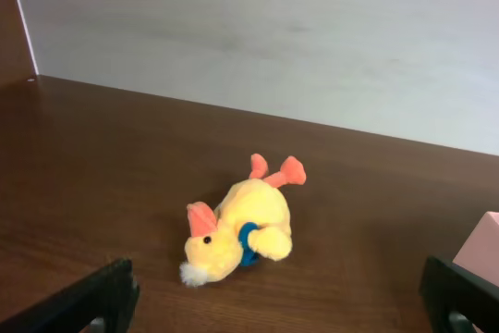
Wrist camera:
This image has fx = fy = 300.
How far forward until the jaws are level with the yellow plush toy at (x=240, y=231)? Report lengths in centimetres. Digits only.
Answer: 14.3
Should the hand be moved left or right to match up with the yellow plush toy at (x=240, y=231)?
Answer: left
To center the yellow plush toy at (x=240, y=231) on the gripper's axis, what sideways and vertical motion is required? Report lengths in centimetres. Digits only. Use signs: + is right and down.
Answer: [-3.6, 9.6]
